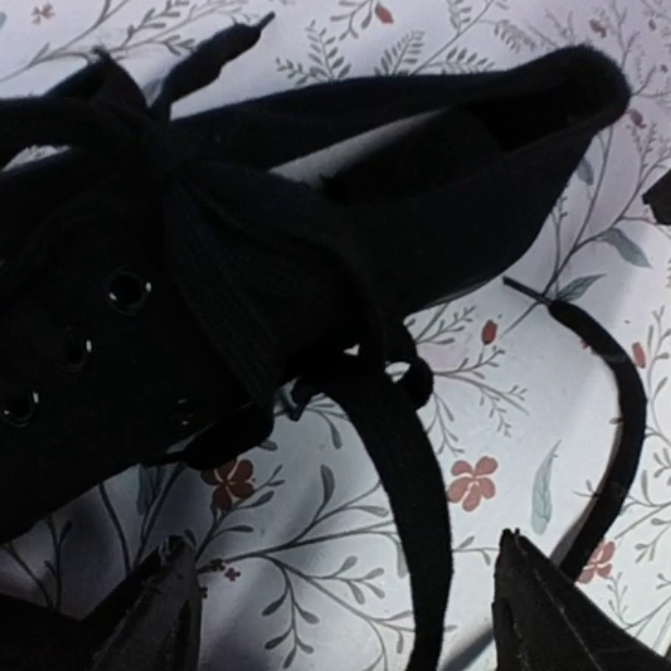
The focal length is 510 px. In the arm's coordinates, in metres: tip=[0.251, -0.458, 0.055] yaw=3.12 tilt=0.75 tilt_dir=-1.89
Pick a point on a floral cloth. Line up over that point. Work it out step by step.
Floral cloth: pixel (292, 528)
Where the gripper would land: (306, 528)
Gap right in the image ≈ -0.004 m
Gap up in the image ≈ 0.000 m
Image right, in the arm's axes = (cos(yaw), sin(yaw)) = (cos(3.12), sin(3.12)) = (-1.000, 0.022)
Image up, in the arm's axes = (-sin(yaw), cos(yaw)) = (-0.022, -1.000)
Move = gap right · image right + gap up · image up = -0.004 · (-1.000, 0.022) + 0.000 · (-0.022, -1.000) = (0.004, 0.000) m
New position = tip + move = (0.251, -0.458) + (0.004, 0.000) = (0.255, -0.458) m
Distance to move = √(0.004² + 0.000²) = 0.004 m
Already lined up (within 0.02 m)? 0.004 < 0.02, so yes
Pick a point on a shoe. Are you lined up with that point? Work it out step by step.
Shoe: pixel (108, 301)
Where the gripper would land: (306, 528)
Gap right in the image ≈ -0.047 m
Gap up in the image ≈ 0.048 m
Image right, in the arm's axes = (cos(yaw), sin(yaw)) = (cos(3.12), sin(3.12)) = (-1.000, 0.022)
Image up, in the arm's axes = (-sin(yaw), cos(yaw)) = (-0.022, -1.000)
Move = gap right · image right + gap up · image up = -0.047 · (-1.000, 0.022) + 0.048 · (-0.022, -1.000) = (0.046, -0.049) m
New position = tip + move = (0.251, -0.458) + (0.046, -0.049) = (0.297, -0.507) m
Distance to move = √(0.046² + (-0.049)²) = 0.067 m
Lined up (within 0.02 m)? 0.067 ≥ 0.02, so no
